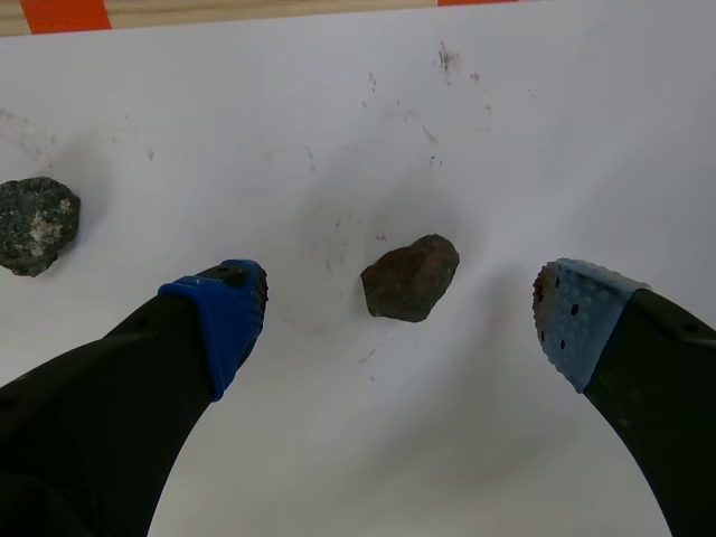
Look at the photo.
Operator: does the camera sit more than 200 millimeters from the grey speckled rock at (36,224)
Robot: no
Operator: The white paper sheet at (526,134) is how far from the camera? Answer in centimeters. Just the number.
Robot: 12.0
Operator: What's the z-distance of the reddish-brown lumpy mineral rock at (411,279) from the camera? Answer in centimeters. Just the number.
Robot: 11.7
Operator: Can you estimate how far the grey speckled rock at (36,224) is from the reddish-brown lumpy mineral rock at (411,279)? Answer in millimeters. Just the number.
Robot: 97
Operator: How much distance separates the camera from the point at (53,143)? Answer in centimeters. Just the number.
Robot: 11.8
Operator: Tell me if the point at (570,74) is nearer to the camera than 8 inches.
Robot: yes
